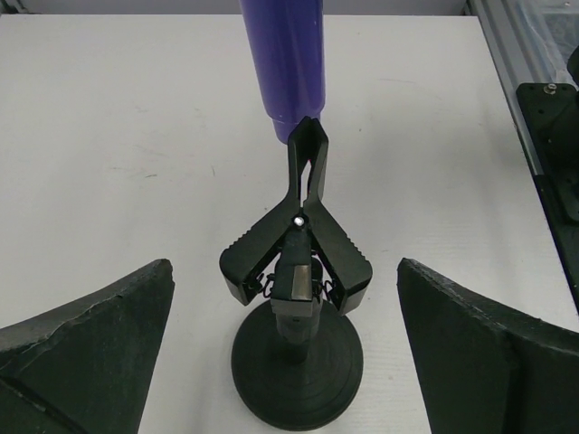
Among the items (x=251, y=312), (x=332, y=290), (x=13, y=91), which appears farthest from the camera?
(x=13, y=91)

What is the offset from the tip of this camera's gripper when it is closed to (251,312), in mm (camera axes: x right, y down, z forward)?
(-33, 64, 197)

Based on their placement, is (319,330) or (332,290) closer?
(332,290)

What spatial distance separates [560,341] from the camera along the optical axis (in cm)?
7.3

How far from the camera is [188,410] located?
31.3 centimetres

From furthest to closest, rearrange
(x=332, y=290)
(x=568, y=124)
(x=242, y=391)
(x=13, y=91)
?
(x=13, y=91), (x=568, y=124), (x=242, y=391), (x=332, y=290)

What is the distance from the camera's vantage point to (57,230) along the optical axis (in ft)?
1.31

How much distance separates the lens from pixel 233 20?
56.8 cm

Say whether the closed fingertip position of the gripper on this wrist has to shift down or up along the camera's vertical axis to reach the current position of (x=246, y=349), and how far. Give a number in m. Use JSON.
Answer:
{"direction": "down", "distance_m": 0.090}

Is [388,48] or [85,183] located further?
[388,48]

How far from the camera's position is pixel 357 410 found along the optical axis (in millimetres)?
311

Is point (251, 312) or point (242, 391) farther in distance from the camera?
point (251, 312)

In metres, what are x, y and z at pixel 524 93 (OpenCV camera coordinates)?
(0.289, -0.152, 0.479)

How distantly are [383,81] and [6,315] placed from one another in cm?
48.1

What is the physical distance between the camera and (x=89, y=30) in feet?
1.84

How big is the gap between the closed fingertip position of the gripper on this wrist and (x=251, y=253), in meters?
0.02

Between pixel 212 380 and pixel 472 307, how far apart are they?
0.28m

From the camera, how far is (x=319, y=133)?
0.508 ft

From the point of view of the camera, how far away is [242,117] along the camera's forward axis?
18.58 inches

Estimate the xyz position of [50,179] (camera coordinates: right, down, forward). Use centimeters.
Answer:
(-26.3, -4.1, 43.0)

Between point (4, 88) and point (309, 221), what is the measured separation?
1.798 ft

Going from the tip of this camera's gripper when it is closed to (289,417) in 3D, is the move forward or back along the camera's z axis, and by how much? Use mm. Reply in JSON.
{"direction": "forward", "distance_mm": 144}

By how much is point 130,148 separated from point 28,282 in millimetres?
175

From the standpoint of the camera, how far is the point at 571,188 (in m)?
0.41

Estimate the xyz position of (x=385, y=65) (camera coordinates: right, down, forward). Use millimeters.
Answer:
(126, -199, 515)

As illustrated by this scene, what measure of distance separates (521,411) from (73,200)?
0.44m

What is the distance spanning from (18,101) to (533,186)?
2.023ft
